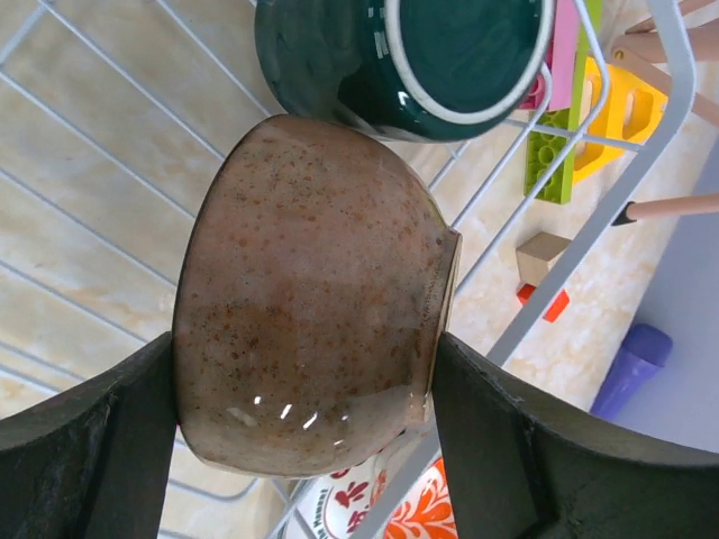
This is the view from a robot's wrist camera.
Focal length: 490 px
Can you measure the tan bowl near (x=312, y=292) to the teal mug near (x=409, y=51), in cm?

Around 8.1 centimetres

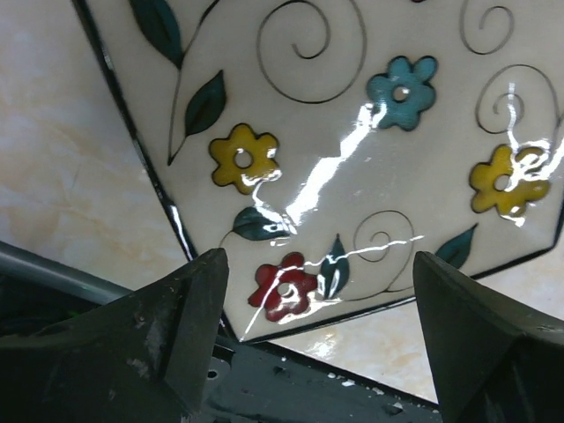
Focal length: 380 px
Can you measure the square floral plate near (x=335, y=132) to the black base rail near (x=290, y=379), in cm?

Around 18.9 centimetres

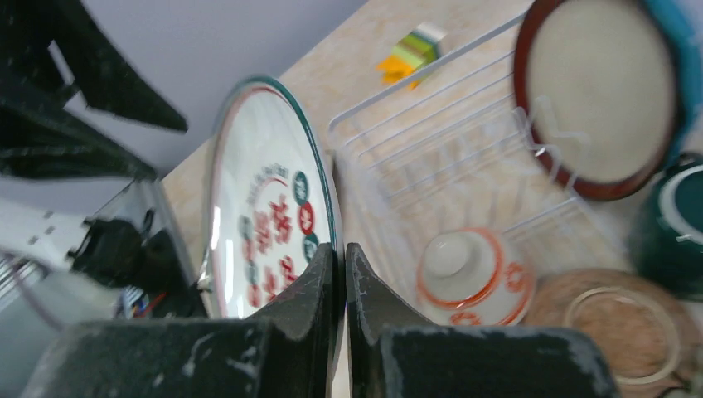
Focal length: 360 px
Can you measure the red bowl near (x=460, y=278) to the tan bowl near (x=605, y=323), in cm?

Around 10.5 centimetres

